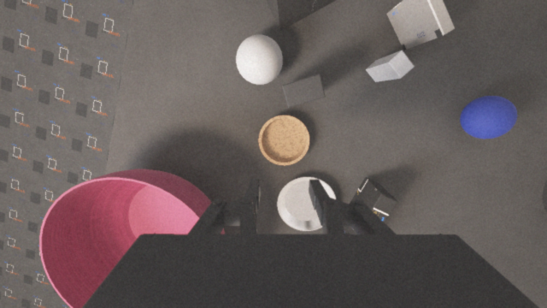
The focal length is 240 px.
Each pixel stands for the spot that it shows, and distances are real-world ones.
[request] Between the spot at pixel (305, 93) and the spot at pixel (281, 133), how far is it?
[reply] 3 inches
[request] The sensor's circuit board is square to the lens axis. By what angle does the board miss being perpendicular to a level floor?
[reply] 76 degrees
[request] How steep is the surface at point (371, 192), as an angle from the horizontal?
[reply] 90 degrees
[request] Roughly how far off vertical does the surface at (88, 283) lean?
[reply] 9 degrees
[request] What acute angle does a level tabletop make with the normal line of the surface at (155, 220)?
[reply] 90 degrees
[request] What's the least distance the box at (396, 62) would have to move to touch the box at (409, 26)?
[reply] 1 inch
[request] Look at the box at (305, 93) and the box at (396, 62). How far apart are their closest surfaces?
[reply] 2 inches
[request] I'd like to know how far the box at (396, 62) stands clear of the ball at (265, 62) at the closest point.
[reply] 3 inches
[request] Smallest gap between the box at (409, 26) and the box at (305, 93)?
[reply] 4 inches
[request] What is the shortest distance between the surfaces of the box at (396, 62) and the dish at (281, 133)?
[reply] 3 inches
